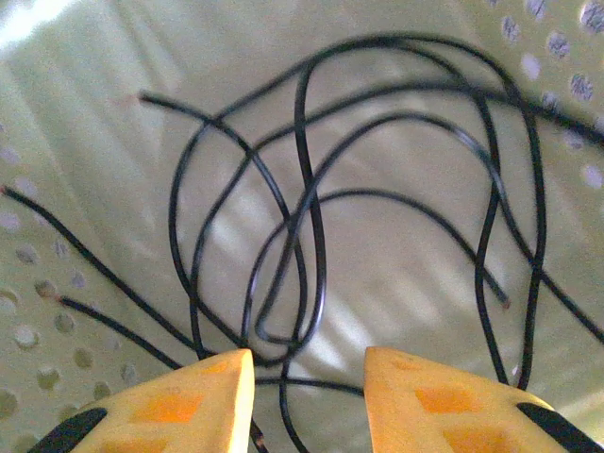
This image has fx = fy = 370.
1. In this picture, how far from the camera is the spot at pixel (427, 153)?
Roughly 15.2 centimeters.
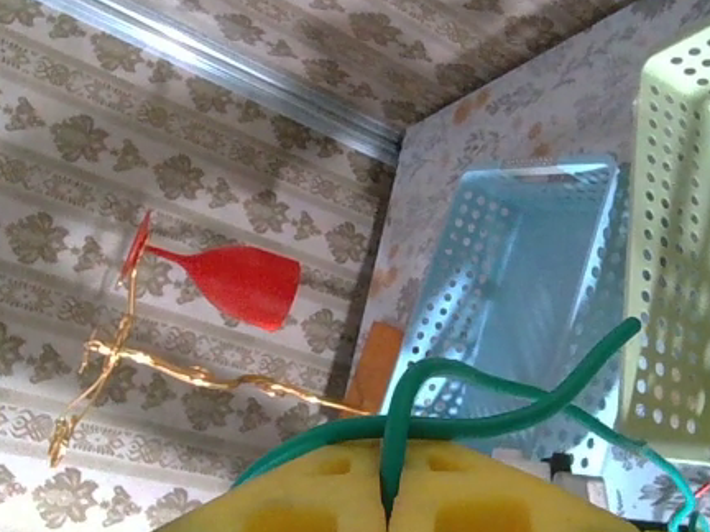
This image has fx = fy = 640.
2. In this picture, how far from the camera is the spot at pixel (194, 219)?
Roughly 89.8 centimeters.
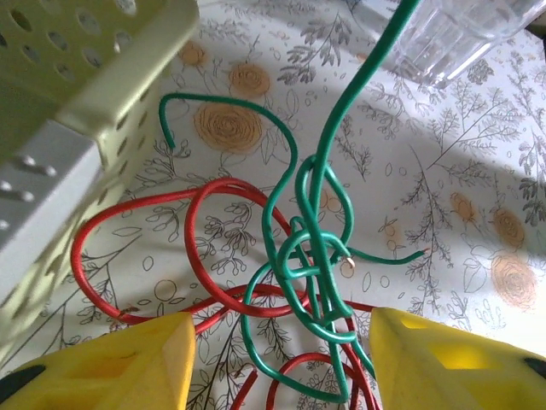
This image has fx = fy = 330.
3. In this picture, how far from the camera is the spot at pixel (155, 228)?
Roughly 15.0 centimeters.
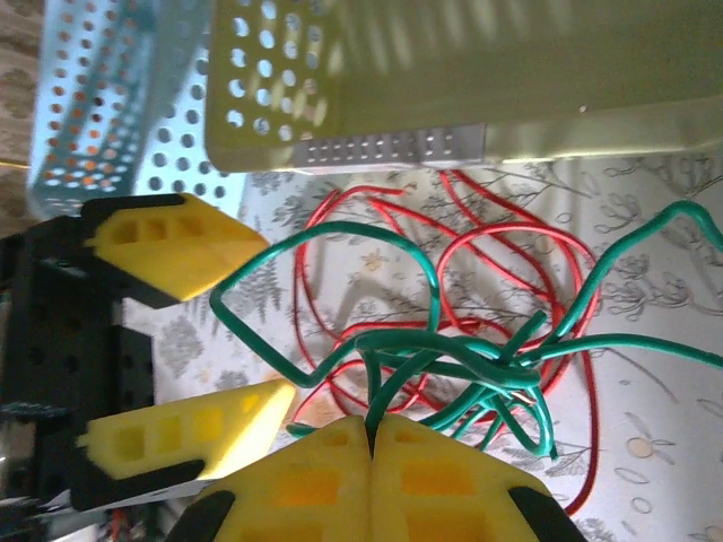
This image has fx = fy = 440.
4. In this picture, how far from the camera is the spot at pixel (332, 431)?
Roughly 8.2 centimeters.
